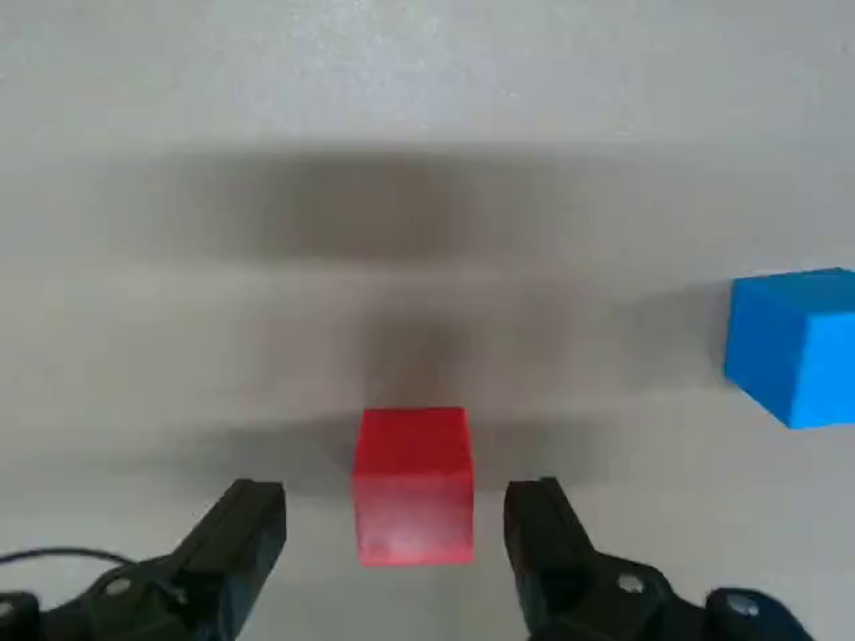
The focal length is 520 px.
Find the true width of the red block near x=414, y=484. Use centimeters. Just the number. 3.3
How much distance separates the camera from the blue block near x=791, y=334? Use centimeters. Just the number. 14.2
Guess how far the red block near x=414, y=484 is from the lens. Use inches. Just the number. 5.7
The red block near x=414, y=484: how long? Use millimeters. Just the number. 48
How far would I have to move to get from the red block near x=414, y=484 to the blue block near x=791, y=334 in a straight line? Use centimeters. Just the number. 11.3
